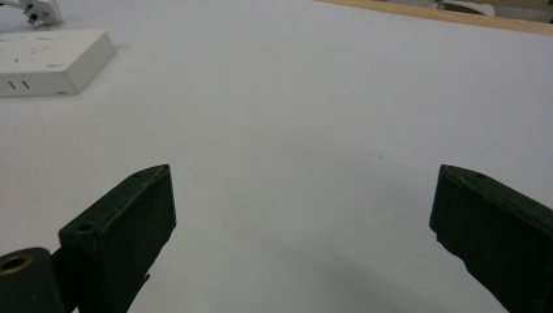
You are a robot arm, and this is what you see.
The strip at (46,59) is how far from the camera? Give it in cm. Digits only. 25.4
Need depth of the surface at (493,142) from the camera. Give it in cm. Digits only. 18.2
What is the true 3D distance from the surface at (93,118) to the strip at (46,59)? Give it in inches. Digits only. 3.4
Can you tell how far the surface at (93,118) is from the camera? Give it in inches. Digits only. 9.0
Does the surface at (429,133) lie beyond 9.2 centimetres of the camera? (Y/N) Y
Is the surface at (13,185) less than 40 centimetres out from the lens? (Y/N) Y
